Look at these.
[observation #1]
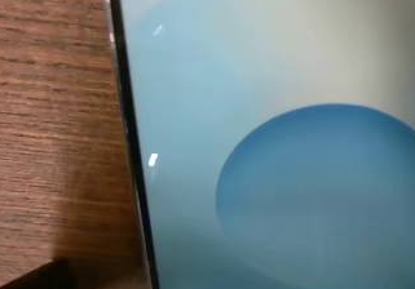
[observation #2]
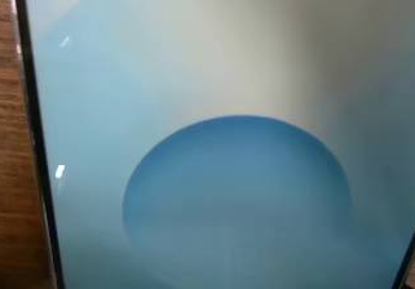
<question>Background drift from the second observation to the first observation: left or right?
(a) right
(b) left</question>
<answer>a</answer>
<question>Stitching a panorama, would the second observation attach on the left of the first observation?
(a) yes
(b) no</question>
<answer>b</answer>
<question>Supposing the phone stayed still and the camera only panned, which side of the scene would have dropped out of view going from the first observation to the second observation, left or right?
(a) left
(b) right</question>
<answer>a</answer>
